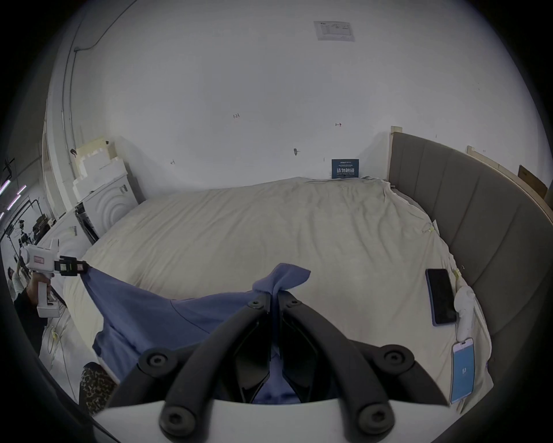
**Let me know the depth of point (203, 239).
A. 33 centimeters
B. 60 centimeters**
B

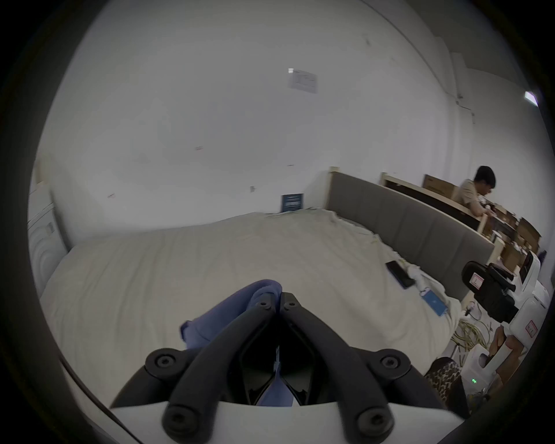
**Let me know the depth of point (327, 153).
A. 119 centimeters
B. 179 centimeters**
A

